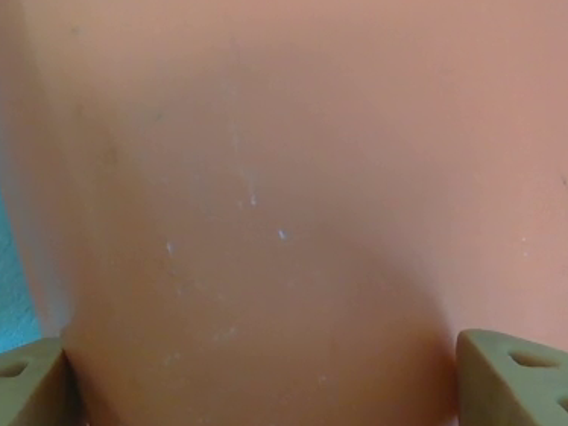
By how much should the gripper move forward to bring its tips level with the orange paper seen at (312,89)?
9 millimeters
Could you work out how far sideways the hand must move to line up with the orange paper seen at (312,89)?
right: 6 millimeters
